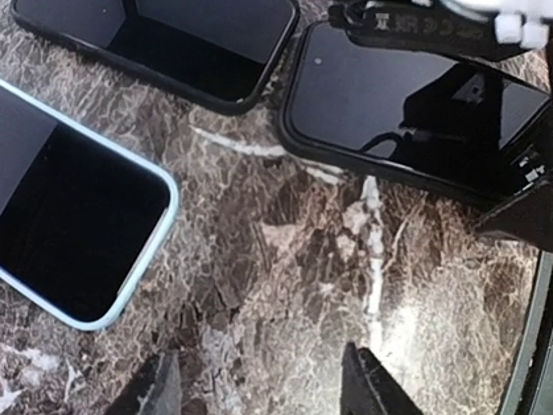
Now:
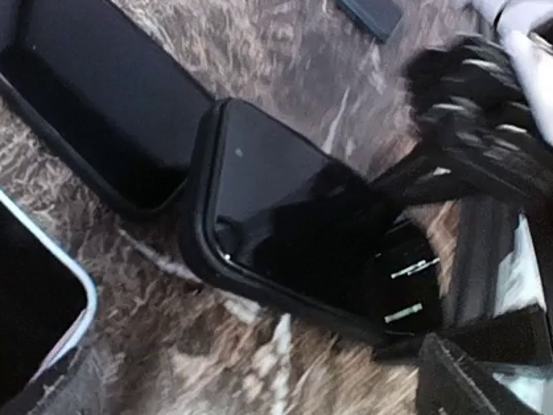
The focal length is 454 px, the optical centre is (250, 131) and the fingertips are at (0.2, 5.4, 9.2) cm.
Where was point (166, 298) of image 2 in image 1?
[248, 176]
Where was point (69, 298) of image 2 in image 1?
[155, 199]
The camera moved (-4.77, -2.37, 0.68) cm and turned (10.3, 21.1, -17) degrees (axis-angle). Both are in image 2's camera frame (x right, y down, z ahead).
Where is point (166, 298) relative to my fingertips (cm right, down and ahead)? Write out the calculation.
Match in image 1: (248, 176)
Lens distortion: significant, but it mostly cancels in the depth
Corrected for the turn = (248, 176) rotated by (-10.3, -21.1, 17) degrees = (43, 238)
Parallax in x = 43 - 166 = -123 px
Pixels from centre = 43 - 250 = -207 px
Depth = (focal length * move right - pixels from centre * move ahead) / parallax = (454 * (-4.77) - (-207) * 0.68) / (-123) = (-2165.58 - (-140.76)) / (-123) = -2024.82 / (-123) = 16.5 cm
Right of the camera ≈ -3.2 cm
Down from the camera ≈ 6.4 cm
From the fingertips = (right, down, depth) - fingertips = (-3.2, 6.4, 16.5) - (0.2, 5.4, 9.2) = (-3.4, 1.0, 7.3) cm
Would the fingertips close on that exact spot? no
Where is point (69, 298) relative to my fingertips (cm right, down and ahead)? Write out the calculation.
Match in image 1: (155, 199)
Lens distortion: too large to triangulate
Depth ≈ 14.1 cm
Right of the camera ≈ -6.2 cm
Down from the camera ≈ 5.7 cm
From the fingertips = (right, down, depth) - fingertips = (-6.2, 5.7, 14.1) - (0.2, 5.4, 9.2) = (-6.4, 0.3, 4.9) cm
Would the fingertips close on that exact spot? no
